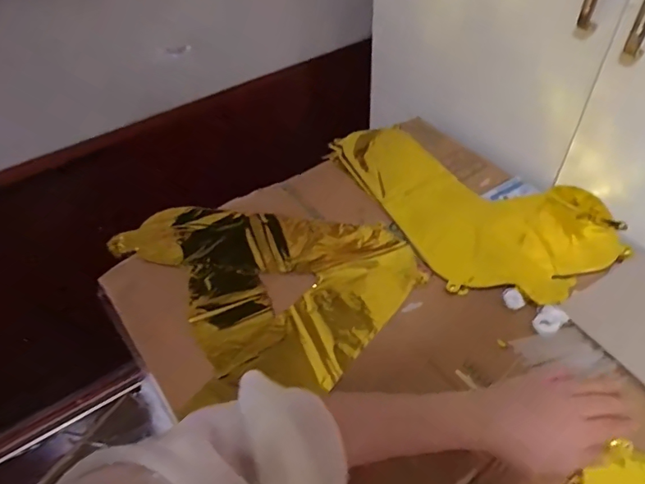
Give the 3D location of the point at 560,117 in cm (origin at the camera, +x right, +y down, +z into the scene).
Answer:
(32.3, -16.9, 66.1)

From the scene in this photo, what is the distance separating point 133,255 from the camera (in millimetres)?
681

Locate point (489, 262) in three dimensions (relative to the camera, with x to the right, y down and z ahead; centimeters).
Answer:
(21.2, 2.7, 61.5)

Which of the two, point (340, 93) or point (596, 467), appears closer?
point (596, 467)

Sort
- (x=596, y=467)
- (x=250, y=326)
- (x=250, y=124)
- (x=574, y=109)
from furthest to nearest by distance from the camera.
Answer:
(x=250, y=124)
(x=574, y=109)
(x=250, y=326)
(x=596, y=467)

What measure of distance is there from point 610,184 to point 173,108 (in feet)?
2.581

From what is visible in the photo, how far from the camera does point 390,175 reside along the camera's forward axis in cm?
75.3

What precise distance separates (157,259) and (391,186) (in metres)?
0.354

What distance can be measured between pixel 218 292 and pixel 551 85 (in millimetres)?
525

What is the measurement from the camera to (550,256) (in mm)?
626

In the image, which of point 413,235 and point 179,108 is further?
point 179,108

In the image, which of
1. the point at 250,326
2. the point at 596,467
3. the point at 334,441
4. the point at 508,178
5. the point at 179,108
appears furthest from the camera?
the point at 179,108

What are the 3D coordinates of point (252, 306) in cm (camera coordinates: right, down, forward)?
(-8.6, 7.9, 59.5)

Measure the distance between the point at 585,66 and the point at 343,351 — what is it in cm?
45.6

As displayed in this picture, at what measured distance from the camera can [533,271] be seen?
1.988ft

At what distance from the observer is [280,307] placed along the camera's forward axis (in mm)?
588

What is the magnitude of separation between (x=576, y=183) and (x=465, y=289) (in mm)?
224

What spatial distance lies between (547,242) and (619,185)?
0.110 metres

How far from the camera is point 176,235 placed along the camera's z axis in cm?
69.0

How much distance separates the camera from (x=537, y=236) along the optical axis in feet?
2.142

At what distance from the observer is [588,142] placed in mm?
624

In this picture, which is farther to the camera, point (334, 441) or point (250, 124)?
point (250, 124)

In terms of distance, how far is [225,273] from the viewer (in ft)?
2.084
